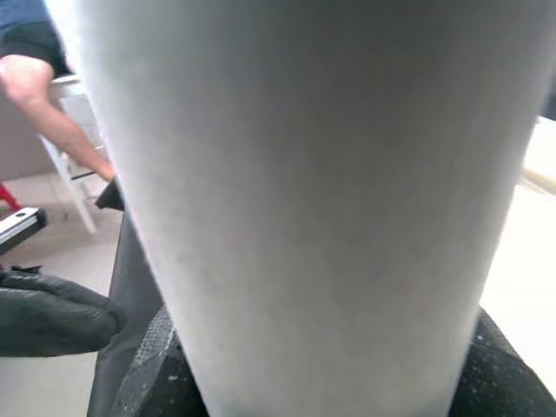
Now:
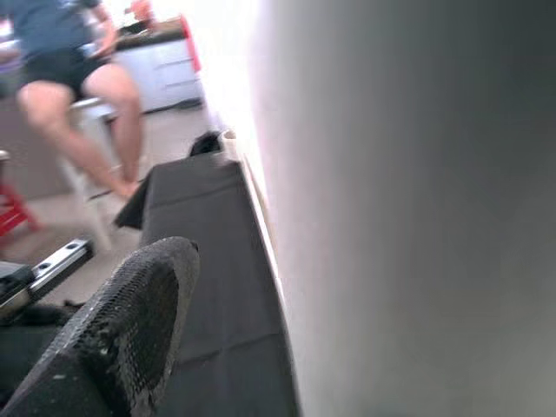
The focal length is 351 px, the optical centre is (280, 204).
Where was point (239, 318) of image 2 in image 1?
hidden
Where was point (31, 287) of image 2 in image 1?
out of view
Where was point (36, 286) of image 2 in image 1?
out of view
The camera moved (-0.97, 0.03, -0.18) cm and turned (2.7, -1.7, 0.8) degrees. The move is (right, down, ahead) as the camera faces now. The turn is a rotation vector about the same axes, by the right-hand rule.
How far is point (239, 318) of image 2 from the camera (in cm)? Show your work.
Same point in image 1: hidden, so can't triangulate
Depth ≈ 22.1 cm
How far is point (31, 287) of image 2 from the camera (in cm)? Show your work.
Same point in image 1: out of view, so can't triangulate
Depth ≈ 17.4 cm
